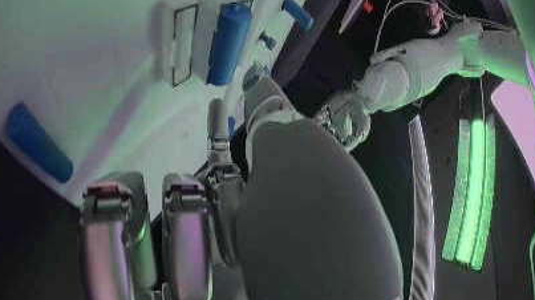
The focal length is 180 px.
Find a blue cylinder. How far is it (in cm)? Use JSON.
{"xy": [234, 20], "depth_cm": 11.4}
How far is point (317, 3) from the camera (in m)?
0.327
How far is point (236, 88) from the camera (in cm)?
27.5
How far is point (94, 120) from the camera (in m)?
0.092
